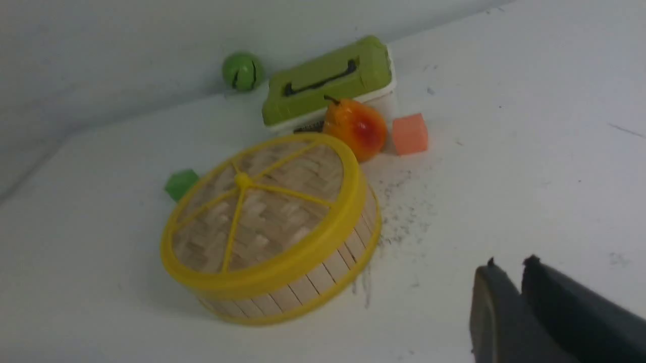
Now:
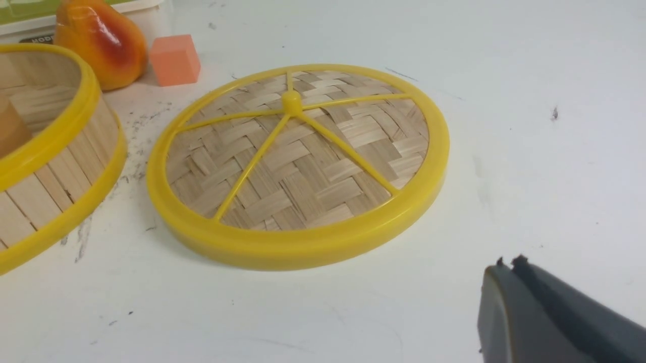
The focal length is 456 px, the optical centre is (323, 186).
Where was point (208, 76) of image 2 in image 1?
[436, 144]
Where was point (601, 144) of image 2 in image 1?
out of view
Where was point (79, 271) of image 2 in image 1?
[368, 316]
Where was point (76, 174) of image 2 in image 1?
[359, 244]
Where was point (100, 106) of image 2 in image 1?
[368, 191]
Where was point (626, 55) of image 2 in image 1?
out of view
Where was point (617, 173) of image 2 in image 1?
out of view
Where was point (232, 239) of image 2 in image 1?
hidden
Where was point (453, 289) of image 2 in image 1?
out of view
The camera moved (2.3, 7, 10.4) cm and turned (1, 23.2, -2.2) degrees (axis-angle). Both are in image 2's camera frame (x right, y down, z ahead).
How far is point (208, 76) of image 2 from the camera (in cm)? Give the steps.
Match in image 1: (436, 144)
Lens distortion: small
With the camera's turn undone = (436, 144) rotated by (-1, -23.2, 2.2) degrees = (250, 154)
Shift in y = 154 - 76 = 78 px
Pixels from centre = 154 - 186 = -32 px
Depth = (focal length * move down - pixels from centre * move ahead) / shift = (456 * 7 - (-32) * 10.4) / 78 = (3192 - (-332.8)) / 78 = 3524.8 / 78 = 45.2 cm
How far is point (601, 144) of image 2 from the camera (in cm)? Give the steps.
Match in image 1: out of view, so can't triangulate
Estimated depth ≈ 32.3 cm
